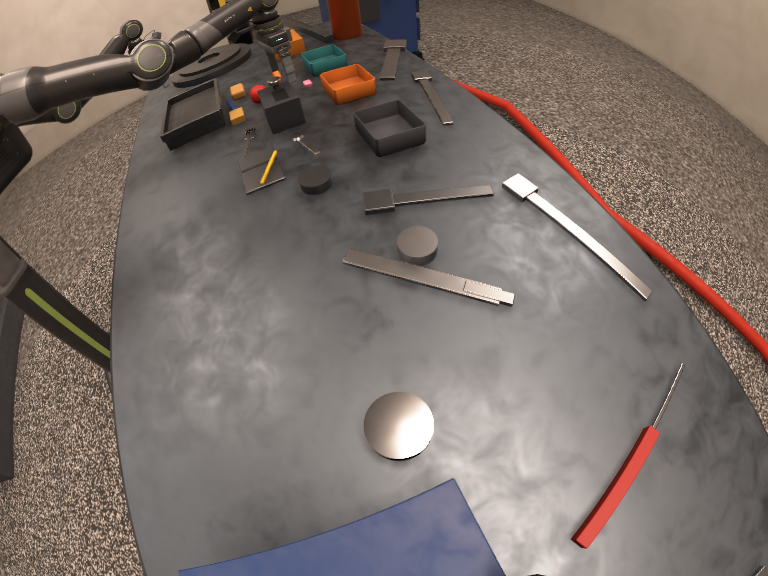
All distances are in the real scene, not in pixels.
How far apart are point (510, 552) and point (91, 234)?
288.6 cm

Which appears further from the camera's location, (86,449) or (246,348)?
(86,449)

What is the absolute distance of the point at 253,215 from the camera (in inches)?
27.23

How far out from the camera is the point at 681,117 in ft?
7.620

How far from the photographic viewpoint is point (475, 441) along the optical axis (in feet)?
1.430

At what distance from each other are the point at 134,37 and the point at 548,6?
5958mm

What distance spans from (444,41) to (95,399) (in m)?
4.074

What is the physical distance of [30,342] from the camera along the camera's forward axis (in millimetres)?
1583

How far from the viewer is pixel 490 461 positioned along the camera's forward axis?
1.376ft

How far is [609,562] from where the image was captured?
319 millimetres

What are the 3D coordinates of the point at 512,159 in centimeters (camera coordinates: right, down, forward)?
(27.4, -27.4, 72.4)

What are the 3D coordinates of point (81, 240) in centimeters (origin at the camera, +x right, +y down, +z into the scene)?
(-217.6, -34.2, 202.0)

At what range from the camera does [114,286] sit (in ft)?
2.069

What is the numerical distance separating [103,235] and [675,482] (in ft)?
9.609

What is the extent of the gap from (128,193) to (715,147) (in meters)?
3.862

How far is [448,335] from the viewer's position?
52.1 cm

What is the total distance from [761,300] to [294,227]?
244.3 centimetres

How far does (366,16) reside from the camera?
214.9 cm

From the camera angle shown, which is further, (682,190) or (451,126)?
(682,190)

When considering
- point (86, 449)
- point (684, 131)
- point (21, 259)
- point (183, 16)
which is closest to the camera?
point (21, 259)

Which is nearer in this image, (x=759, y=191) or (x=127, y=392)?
(x=127, y=392)

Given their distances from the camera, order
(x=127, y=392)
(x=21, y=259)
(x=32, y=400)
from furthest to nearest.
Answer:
(x=32, y=400) → (x=21, y=259) → (x=127, y=392)

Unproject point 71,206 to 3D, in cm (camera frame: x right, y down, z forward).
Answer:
(-264.9, -69.1, 229.1)
